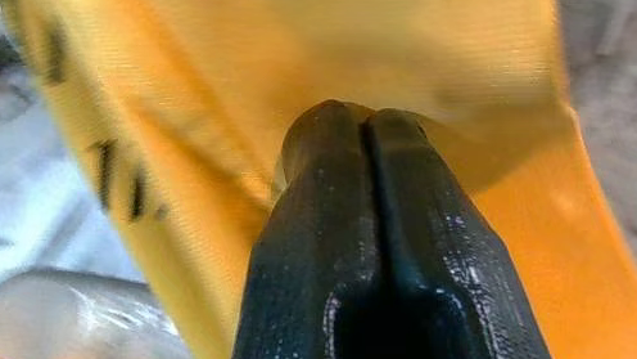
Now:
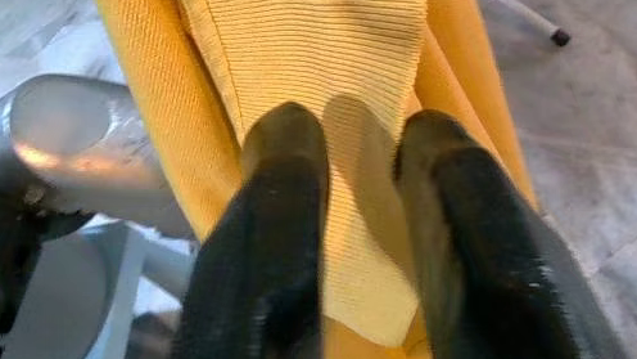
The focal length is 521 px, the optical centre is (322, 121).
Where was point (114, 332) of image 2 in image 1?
out of view
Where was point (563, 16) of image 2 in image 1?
hidden
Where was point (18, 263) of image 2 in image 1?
out of view
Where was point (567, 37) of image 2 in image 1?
hidden
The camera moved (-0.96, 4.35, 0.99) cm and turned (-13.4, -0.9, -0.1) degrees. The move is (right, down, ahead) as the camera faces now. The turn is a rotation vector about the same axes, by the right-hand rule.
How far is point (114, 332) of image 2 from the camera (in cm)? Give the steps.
Same point in image 1: out of view, so can't triangulate
Depth by eye: about 68.3 cm
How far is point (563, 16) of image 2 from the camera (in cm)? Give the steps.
Same point in image 1: hidden, so can't triangulate
Depth by eye: about 105.3 cm
